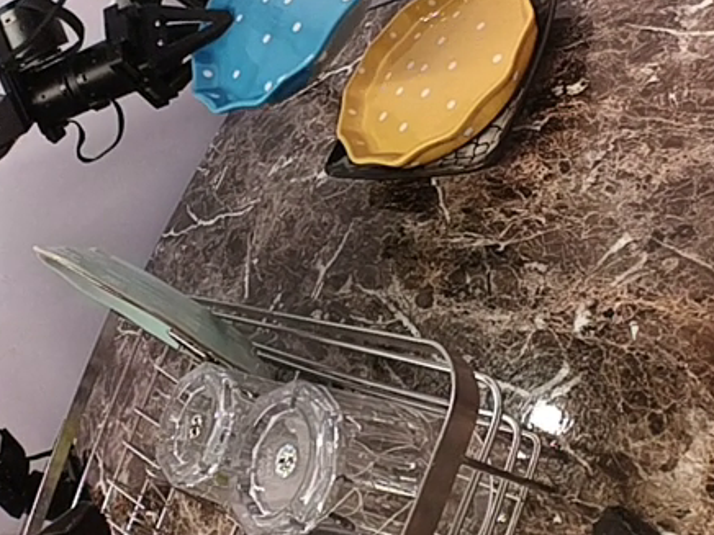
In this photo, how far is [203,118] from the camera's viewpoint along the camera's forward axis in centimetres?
90.2

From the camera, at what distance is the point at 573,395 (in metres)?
0.253

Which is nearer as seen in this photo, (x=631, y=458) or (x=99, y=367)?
(x=631, y=458)

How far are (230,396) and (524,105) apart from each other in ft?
0.899

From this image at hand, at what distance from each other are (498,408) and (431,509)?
11.2 cm

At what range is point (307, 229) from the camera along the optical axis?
51.3cm

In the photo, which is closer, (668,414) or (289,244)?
(668,414)

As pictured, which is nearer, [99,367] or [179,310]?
[179,310]

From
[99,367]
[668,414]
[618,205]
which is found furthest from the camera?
[99,367]

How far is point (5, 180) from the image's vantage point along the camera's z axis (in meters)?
0.726

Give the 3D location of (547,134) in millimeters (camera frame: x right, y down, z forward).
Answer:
(124, -86, 343)

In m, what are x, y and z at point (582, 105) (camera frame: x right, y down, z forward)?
(0.144, -0.103, 0.330)

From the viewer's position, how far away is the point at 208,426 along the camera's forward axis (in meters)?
0.259

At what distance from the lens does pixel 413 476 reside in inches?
8.14

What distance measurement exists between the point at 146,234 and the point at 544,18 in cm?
71.3

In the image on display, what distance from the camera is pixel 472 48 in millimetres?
397

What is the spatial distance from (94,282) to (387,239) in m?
0.216

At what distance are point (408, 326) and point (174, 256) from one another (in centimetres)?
48.7

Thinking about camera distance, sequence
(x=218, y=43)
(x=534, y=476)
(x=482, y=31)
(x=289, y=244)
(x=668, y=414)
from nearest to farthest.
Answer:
(x=668, y=414) < (x=534, y=476) < (x=482, y=31) < (x=218, y=43) < (x=289, y=244)

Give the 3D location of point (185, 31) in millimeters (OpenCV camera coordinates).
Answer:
(-146, -202, 437)

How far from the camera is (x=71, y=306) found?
808mm

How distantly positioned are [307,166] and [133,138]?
417 millimetres

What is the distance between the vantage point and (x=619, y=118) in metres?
0.303
